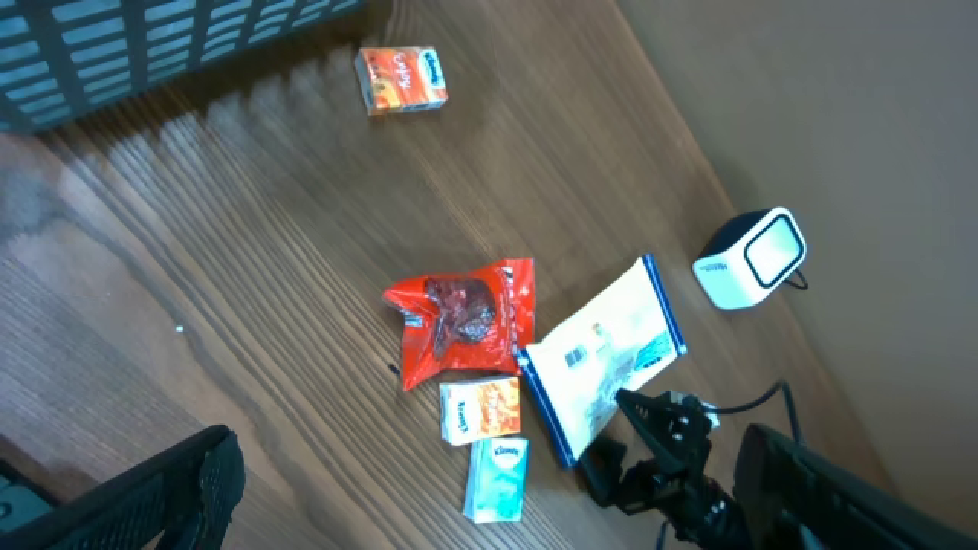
(1) Suppose the orange tissue pack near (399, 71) and the barcode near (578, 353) trade spots. Would the orange tissue pack then be the one farther left in the image?
a: no
b: yes
Solution: a
(2) If rows were numbered upward starting from the bottom edge, which of the barcode or the orange tissue pack would be in a lower-numbered row?
a: the orange tissue pack
b: the barcode
Solution: b
(3) Compared with the orange tissue pack, does the barcode have more room between it and the photo's bottom edge?
a: no
b: yes
Solution: a
(4) Suppose a light puff of air blows the orange tissue pack slightly toward the camera's left. Do the orange tissue pack and the barcode end up closer together or further apart?
a: further apart
b: closer together
Solution: a
